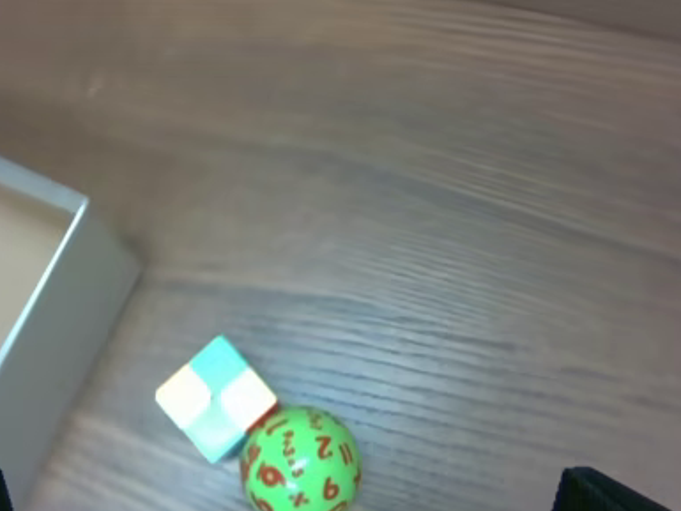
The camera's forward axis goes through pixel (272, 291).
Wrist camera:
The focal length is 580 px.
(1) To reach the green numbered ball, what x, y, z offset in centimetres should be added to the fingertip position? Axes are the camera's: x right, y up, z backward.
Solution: (1.4, -5.1, -19.6)
